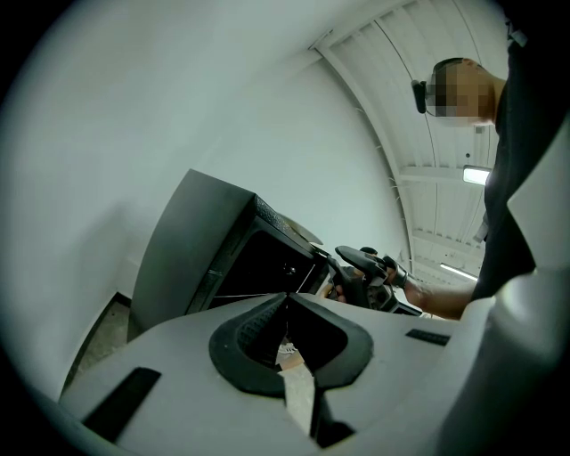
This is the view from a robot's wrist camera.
Query: distance from camera to the point at [180, 175]?
a) 2.02 m
b) 0.64 m
c) 1.14 m
d) 3.61 m
Result: b)
Query: Need the closer of the point at [394, 289] and the point at [371, 196] to the camera.
a) the point at [371, 196]
b) the point at [394, 289]
Result: b)
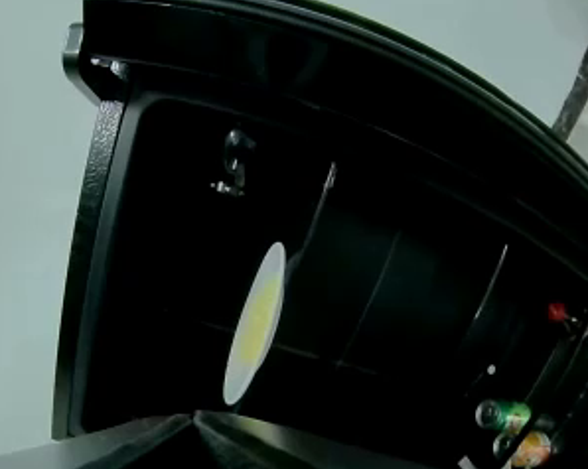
Query: distance from camera to the point at [283, 6]?
a) 0.26 m
b) 0.14 m
Result: b)
Query: Need the closer of the point at [291, 26] and the point at [26, 308] to the camera.
a) the point at [26, 308]
b) the point at [291, 26]
Result: b)
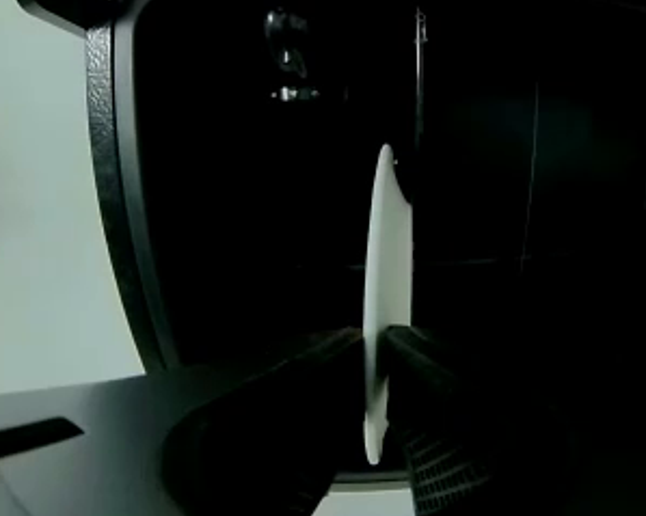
Query: distance from camera to the point at [135, 318]?
a) 0.36 m
b) 0.21 m
c) 0.12 m
d) 0.07 m
Result: b)
